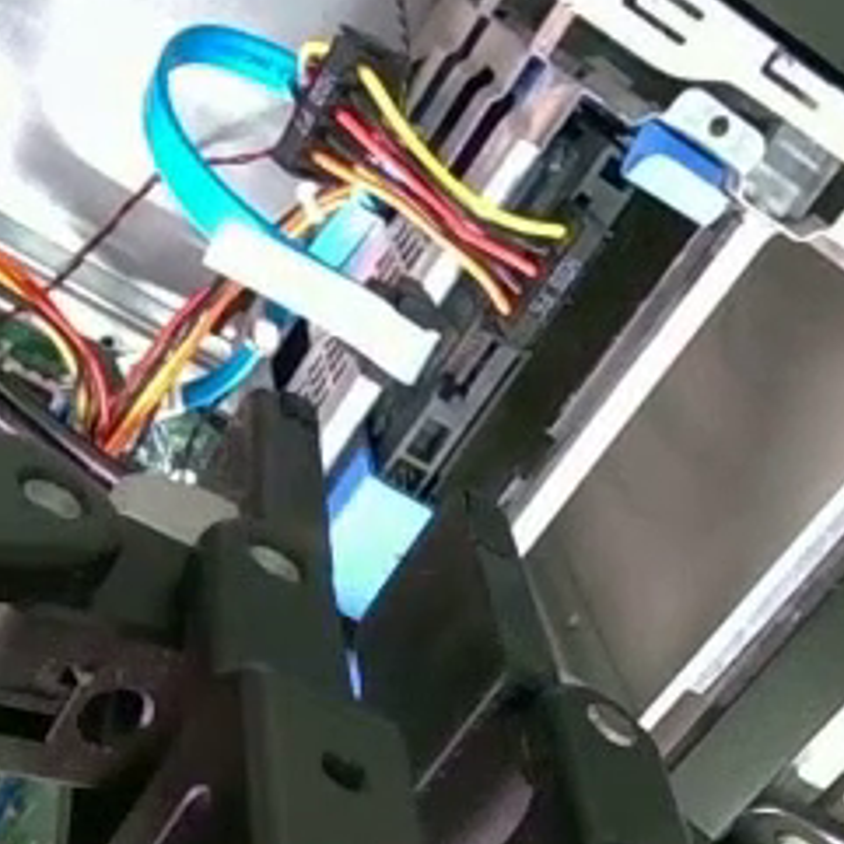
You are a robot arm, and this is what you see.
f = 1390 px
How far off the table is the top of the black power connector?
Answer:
5.9 inches
